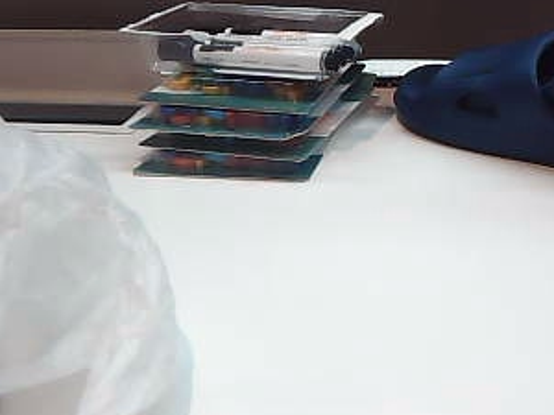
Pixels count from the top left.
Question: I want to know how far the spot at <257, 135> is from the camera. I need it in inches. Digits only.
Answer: 23.3

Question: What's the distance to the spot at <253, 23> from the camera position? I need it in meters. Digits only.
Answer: 0.691

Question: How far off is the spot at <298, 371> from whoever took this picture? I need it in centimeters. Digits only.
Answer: 38.8

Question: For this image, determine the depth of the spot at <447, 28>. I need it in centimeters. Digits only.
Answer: 73.7

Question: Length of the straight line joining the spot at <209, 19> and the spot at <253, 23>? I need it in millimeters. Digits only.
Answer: 36

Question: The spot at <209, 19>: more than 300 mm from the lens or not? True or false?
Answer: True.

